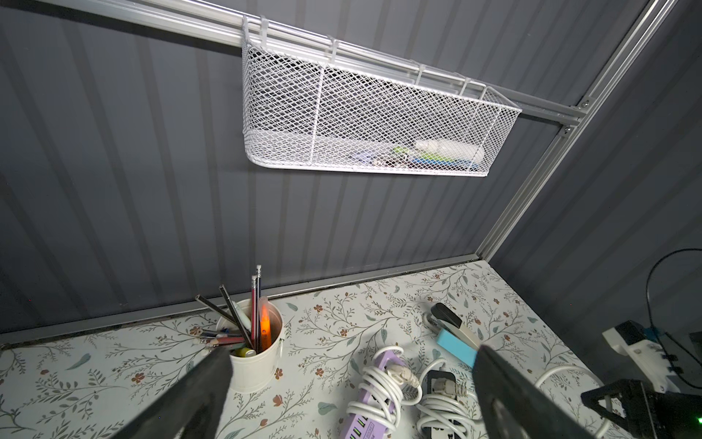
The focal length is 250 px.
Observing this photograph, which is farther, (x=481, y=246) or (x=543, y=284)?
(x=481, y=246)

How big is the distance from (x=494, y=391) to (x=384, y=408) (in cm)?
36.2

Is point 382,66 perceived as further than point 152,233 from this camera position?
No

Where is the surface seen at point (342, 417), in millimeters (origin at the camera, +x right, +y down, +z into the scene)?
(-15, 307, 407)

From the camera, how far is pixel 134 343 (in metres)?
0.415

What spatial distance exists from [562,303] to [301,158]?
801mm

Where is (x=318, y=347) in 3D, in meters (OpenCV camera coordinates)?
(-0.064, 0.236, 0.484)

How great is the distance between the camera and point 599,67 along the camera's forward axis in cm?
55.5

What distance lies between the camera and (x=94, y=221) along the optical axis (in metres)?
0.360

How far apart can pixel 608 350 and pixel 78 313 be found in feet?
3.699

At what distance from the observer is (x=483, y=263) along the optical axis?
2.680 feet

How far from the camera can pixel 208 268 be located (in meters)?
0.485

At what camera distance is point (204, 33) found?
0.879 ft

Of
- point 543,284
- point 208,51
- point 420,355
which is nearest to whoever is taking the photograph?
point 208,51

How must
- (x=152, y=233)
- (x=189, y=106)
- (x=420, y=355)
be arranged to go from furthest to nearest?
1. (x=420, y=355)
2. (x=152, y=233)
3. (x=189, y=106)

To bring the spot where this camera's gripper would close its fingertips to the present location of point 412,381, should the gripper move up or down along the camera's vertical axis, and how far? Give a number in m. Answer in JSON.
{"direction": "down", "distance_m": 0.197}

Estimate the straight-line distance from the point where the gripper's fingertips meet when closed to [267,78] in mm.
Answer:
293

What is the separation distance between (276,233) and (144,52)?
31.0 centimetres

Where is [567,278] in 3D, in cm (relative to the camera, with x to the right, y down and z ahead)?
(58.5, 15.0, 66.2)

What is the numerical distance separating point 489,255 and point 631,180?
15.37 inches

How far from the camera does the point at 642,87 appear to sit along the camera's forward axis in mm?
527

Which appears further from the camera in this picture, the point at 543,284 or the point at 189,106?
the point at 543,284

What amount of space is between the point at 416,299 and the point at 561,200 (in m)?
0.470

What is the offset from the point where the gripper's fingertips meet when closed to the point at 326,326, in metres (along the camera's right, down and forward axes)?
(-0.051, 0.163, 0.425)

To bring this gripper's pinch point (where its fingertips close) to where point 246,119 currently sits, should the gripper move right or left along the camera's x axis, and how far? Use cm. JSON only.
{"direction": "left", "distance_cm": 13.1}

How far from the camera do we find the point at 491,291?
0.725 metres

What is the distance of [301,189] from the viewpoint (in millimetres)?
457
